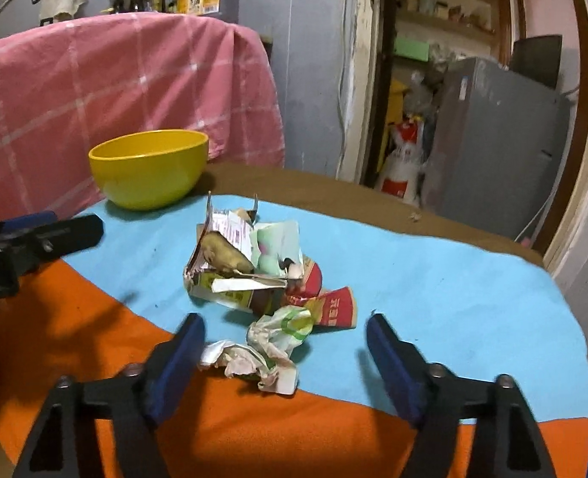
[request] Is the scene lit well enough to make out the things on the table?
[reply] Yes, the light is bright enough to see the things on the table clearly.
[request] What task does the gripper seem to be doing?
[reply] Picking up crumpled litter from a table
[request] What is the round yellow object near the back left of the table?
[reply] It is a yellow bowl.
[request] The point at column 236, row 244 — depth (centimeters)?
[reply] 15.6 cm
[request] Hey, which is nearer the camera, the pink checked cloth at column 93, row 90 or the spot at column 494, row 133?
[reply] the pink checked cloth
